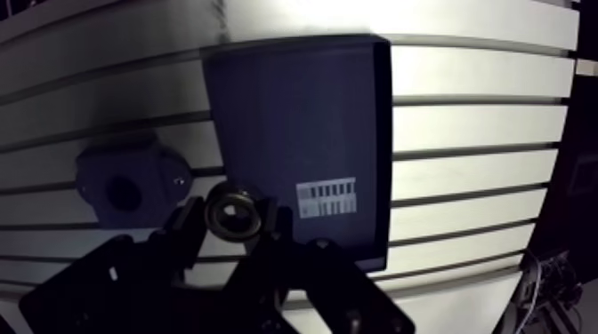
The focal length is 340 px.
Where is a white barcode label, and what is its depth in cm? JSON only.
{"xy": [327, 197], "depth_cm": 29.3}
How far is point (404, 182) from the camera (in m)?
0.298
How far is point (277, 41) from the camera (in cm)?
23.4
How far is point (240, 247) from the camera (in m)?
0.325
